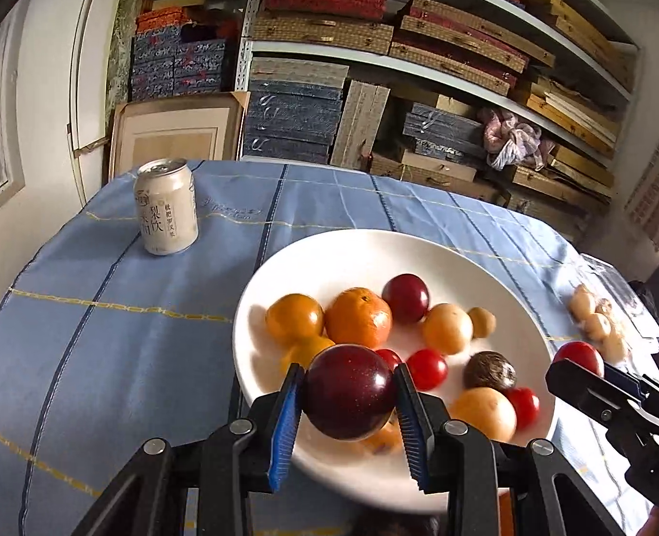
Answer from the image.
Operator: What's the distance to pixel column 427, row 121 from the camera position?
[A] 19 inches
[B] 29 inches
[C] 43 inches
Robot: C
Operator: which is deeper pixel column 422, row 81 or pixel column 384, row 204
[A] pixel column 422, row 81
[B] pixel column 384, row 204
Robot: A
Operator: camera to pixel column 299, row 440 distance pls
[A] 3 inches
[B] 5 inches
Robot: B
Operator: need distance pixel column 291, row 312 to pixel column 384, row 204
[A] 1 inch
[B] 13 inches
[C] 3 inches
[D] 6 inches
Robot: B
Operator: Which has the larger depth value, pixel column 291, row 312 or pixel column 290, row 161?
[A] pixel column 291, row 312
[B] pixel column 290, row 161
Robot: B
